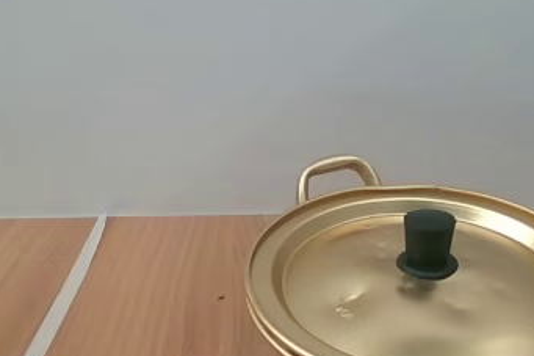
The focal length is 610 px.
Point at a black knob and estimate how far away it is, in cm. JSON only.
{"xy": [426, 243], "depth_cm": 27.3}
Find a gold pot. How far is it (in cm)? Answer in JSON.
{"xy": [434, 326], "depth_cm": 25.4}
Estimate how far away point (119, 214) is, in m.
0.51
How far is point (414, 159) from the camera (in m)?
0.48
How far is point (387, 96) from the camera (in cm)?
45.4
